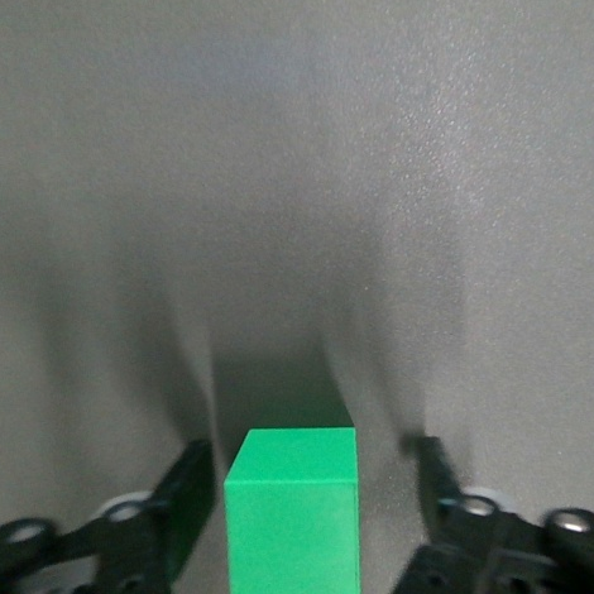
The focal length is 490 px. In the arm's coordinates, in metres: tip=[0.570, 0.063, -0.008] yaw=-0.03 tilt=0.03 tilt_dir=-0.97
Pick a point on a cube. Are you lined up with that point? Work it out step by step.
Cube: pixel (295, 518)
Going straight down, the gripper lands at: (316, 481)
Error right in the picture ≈ -0.003 m
Error up in the picture ≈ 0.011 m, after correcting for the viewing angle (in raw pixels, the point is below the landing spot)
Picture right, in the arm's axes = (cos(yaw), sin(yaw)) = (cos(-0.03), sin(-0.03)) = (1.000, -0.030)
Picture up, in the arm's axes = (-sin(yaw), cos(yaw)) = (0.030, 1.000)
Move = error right · picture right + error up · picture up = -0.003 · (1.000, -0.030) + 0.011 · (0.030, 1.000) = (-0.003, 0.011) m
New position = tip + move = (0.570, 0.063) + (-0.003, 0.011) = (0.567, 0.074) m
Length of the move = √((-0.003)² + 0.011²) = 0.011 m
Lined up (within 0.02 m)? 0.011 < 0.02, so yes
